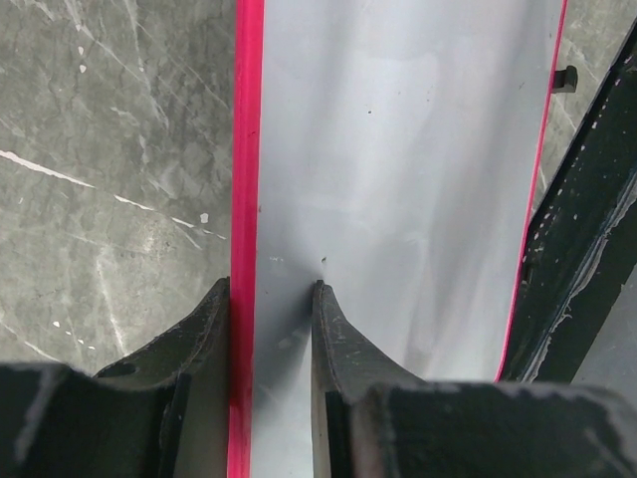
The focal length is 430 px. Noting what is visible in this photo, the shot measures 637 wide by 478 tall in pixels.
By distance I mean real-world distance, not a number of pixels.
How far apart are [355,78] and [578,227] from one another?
33.4 cm

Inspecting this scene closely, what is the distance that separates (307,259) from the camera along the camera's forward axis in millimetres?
140

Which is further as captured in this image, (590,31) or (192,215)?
(590,31)

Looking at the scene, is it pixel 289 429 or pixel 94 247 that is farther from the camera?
pixel 94 247

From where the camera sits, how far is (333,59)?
13.3cm

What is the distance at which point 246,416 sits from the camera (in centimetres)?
12.7

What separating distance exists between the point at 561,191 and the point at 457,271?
222mm

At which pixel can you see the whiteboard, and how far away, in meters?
(392, 149), 0.163 meters

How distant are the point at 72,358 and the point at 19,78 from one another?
0.629 ft

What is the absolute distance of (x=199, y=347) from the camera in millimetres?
86

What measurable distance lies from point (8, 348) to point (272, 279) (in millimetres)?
265

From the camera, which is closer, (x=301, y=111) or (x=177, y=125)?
(x=301, y=111)

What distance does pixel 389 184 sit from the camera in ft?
0.544

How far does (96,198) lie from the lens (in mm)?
280

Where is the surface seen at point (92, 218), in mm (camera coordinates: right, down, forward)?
(-153, -14, 282)

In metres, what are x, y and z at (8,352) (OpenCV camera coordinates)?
(-0.217, 0.079, 0.285)

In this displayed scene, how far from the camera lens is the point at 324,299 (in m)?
0.124

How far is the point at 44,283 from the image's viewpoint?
11.11 inches
